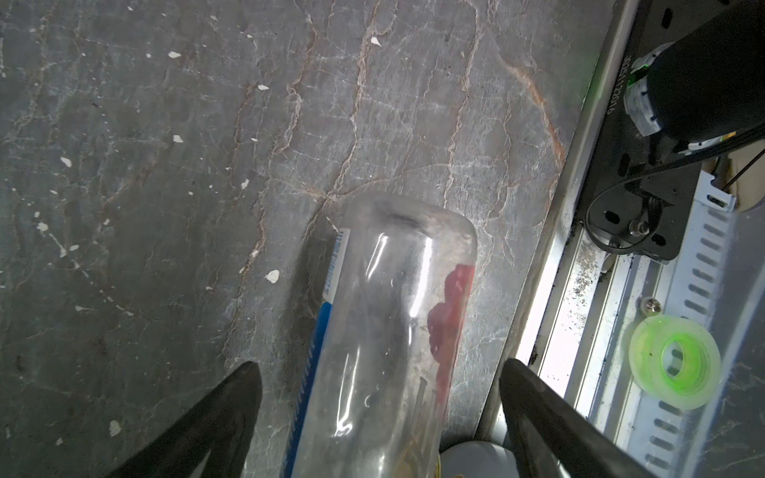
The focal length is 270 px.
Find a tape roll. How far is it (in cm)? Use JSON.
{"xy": [673, 347], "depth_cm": 17.3}
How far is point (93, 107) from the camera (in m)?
0.16
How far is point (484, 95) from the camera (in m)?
0.19
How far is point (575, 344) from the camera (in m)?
0.18
